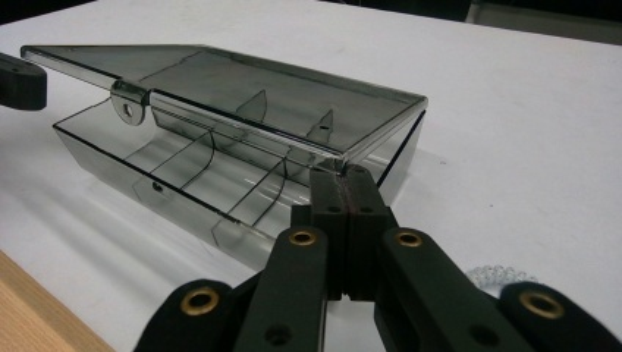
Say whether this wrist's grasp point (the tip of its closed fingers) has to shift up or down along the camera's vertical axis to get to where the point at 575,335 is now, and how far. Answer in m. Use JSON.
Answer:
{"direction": "down", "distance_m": 0.017}

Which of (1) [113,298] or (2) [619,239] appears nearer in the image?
(1) [113,298]

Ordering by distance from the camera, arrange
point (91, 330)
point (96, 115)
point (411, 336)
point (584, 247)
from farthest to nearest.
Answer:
1. point (96, 115)
2. point (584, 247)
3. point (91, 330)
4. point (411, 336)

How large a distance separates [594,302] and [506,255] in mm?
38

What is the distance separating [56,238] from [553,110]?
0.370 metres

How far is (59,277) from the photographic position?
0.159 meters

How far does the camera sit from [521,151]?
0.228 metres

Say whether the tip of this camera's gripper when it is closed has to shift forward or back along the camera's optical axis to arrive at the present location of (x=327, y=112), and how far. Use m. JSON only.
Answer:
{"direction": "forward", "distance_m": 0.051}

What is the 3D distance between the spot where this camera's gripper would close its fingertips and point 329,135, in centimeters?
2.8

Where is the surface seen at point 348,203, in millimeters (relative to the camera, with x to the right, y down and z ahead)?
(10, 7, 83)

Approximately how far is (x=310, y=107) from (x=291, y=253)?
113 millimetres

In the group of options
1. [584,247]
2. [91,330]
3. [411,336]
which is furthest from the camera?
[584,247]

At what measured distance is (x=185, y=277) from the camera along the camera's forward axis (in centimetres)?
15.8

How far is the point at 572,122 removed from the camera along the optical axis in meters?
0.255

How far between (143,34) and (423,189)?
1.351ft

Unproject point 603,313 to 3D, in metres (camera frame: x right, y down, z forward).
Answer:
(0.131, 0.062, 0.143)

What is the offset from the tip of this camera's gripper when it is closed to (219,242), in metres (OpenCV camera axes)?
(-0.053, 0.026, 0.043)

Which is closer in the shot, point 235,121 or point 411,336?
point 411,336

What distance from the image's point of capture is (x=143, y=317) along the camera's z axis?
0.144m

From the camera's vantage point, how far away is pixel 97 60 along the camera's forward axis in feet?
0.650

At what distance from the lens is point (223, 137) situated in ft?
0.677

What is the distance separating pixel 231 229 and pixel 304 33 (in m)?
0.347

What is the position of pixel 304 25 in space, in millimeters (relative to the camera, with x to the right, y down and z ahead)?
(-8, -203, 430)

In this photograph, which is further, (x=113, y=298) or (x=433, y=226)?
(x=433, y=226)

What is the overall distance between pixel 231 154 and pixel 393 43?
26.9cm

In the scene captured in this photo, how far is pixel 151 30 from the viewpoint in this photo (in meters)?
0.429

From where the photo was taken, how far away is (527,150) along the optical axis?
22.8 cm
